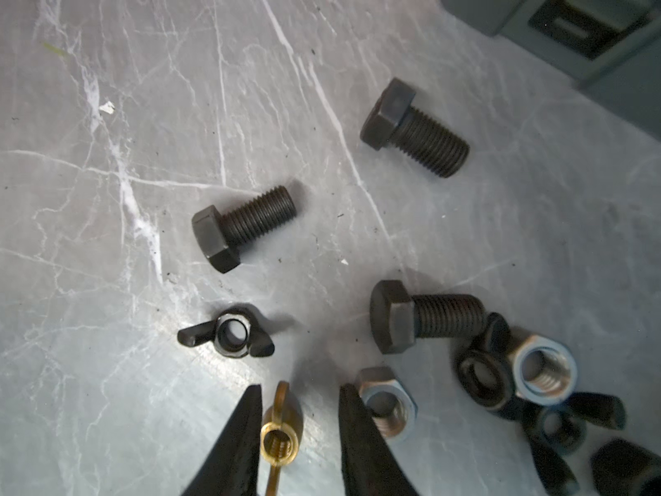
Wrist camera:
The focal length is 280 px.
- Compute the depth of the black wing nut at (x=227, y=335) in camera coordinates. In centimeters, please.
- 12.5 centimeters.
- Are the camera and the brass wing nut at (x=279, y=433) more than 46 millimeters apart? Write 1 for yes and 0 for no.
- 1
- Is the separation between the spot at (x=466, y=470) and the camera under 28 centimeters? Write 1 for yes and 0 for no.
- 1
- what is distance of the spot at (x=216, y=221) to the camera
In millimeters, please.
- 103 millimeters.
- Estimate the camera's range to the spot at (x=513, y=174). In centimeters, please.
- 12.9 centimeters.
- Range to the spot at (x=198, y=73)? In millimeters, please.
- 126 millimeters.
